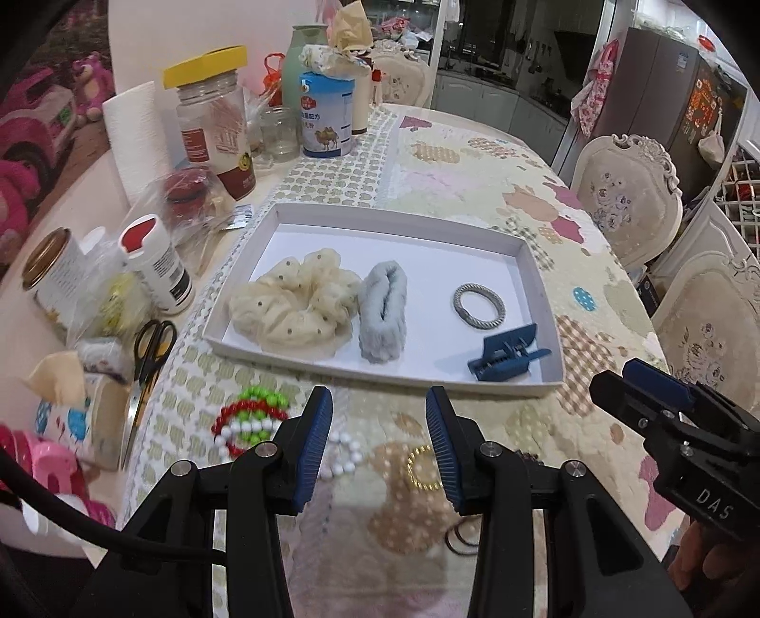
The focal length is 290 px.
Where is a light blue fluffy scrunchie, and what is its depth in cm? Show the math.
Position in the image: (384, 312)
Edges: (381, 363), (383, 261)
Size in the image = sqrt((383 - 381)^2 + (363 - 261)^2) = 102 px
True size ≈ 9.2 cm
Depth = focal length * true size / size in the image = 290 * 9.2 / 102 = 26.2 cm
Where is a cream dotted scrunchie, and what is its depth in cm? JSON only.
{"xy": [295, 304], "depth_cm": 25.8}
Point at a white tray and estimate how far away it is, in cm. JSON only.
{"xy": [432, 273], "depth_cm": 33.2}
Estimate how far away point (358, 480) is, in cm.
20.4
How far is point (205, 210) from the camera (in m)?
0.311
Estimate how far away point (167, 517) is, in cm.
4.9
